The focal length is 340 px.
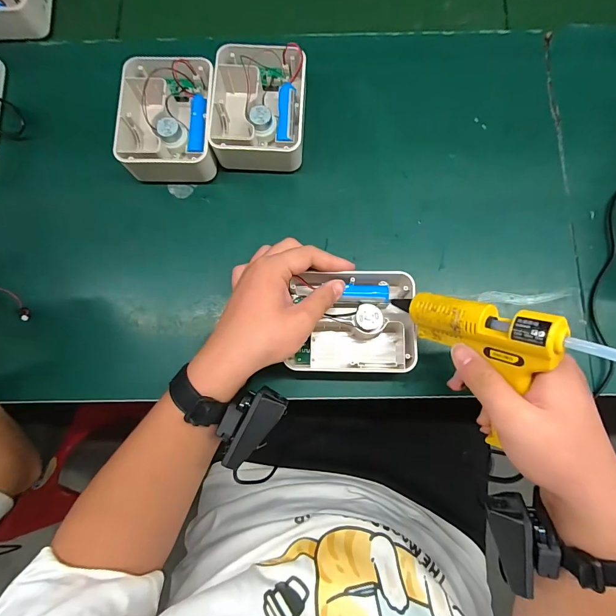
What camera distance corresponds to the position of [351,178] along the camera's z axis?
401 millimetres

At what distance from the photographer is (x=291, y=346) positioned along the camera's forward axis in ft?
0.971

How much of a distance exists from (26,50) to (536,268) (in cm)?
66.3

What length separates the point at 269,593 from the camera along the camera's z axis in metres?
0.291

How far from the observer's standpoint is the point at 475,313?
0.839ft

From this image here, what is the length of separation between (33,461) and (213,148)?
408 millimetres

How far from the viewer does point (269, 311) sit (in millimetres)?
287

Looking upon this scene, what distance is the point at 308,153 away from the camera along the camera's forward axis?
404 millimetres

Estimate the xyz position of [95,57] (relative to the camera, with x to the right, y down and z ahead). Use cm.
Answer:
(-26.6, -31.3, 44.5)

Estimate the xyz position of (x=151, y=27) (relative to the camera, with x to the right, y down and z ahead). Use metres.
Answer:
(-0.204, -0.367, 0.464)

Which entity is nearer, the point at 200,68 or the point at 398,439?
the point at 200,68

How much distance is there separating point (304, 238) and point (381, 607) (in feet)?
1.208

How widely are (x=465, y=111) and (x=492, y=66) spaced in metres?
0.064

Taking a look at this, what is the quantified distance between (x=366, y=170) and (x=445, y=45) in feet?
0.621

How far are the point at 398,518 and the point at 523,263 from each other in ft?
1.071

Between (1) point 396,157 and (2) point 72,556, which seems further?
(1) point 396,157

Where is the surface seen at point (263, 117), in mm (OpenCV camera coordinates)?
(-48, -204, 376)

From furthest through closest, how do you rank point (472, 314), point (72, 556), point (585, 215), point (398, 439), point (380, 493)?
point (398, 439) > point (380, 493) > point (585, 215) > point (72, 556) > point (472, 314)

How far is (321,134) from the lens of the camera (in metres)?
0.407

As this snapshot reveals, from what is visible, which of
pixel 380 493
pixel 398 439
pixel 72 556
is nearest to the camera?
pixel 72 556

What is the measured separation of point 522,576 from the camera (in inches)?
9.81

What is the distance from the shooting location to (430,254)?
0.380 metres

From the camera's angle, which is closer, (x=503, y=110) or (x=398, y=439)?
(x=503, y=110)
